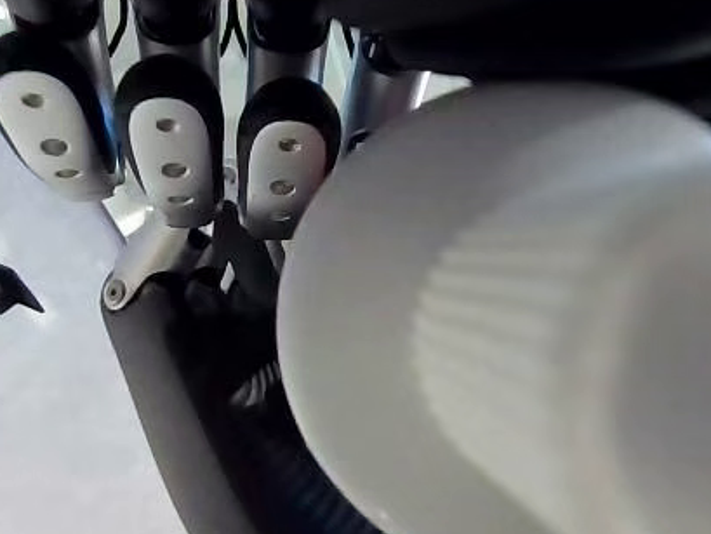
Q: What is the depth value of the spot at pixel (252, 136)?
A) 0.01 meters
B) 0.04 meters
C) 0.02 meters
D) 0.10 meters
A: D
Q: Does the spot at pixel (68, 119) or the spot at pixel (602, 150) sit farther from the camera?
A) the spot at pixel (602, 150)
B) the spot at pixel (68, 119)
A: B
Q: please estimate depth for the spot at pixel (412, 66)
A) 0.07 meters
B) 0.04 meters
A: A
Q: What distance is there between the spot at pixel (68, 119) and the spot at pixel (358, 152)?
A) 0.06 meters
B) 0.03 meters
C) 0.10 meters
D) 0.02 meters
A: A
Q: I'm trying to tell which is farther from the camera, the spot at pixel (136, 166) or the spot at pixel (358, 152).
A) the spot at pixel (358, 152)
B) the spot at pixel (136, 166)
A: B
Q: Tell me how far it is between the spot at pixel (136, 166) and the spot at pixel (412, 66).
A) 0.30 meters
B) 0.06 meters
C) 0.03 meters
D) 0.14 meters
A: B
